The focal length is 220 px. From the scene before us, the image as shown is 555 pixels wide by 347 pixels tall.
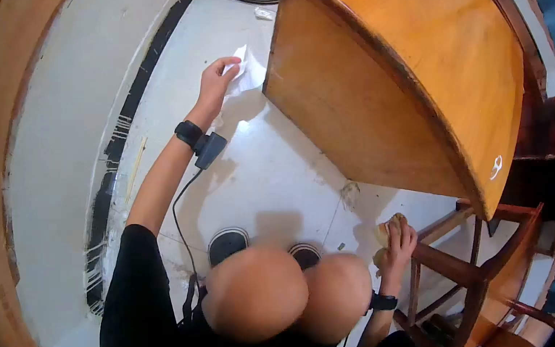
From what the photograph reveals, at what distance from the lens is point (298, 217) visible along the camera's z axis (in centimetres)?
65.6

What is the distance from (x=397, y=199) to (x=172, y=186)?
0.68 m

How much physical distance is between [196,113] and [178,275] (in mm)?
543

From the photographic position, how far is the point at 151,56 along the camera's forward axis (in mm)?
530

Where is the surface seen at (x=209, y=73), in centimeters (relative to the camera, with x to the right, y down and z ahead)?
(-13.0, -18.8, 38.1)

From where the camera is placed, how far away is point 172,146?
34.4 cm

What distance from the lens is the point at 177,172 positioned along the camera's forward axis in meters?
0.35

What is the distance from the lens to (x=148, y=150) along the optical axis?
586mm

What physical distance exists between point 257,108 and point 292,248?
422mm

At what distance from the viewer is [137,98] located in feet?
1.85

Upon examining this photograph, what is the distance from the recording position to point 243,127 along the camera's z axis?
61.8 cm

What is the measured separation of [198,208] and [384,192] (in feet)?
1.90

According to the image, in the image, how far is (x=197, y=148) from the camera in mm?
378

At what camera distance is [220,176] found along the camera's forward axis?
0.62m

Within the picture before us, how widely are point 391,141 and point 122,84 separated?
2.069ft

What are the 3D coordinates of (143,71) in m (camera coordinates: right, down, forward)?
(-0.400, -0.295, 0.526)

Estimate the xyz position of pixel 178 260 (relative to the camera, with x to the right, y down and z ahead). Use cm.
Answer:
(-30.4, 28.5, 61.9)
